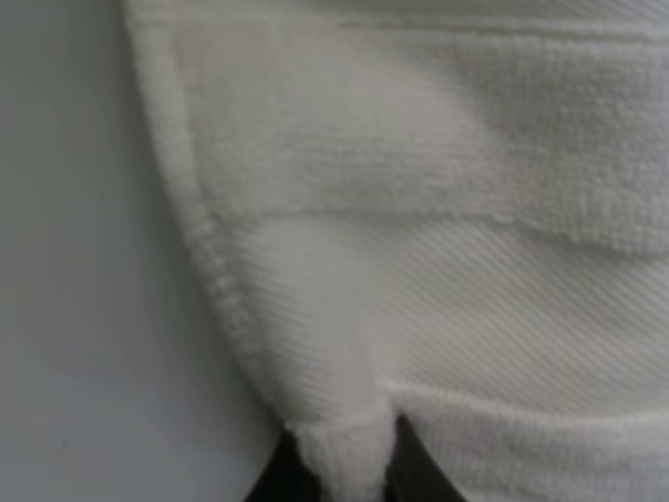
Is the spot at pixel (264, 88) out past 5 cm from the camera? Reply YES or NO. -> YES
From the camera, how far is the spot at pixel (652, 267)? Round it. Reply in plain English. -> Roughly 10 cm from the viewpoint.
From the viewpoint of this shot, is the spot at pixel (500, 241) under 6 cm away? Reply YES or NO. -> NO
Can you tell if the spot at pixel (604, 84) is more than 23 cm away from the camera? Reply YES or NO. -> NO
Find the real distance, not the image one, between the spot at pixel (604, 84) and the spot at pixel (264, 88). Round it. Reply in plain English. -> Close to 5 cm.
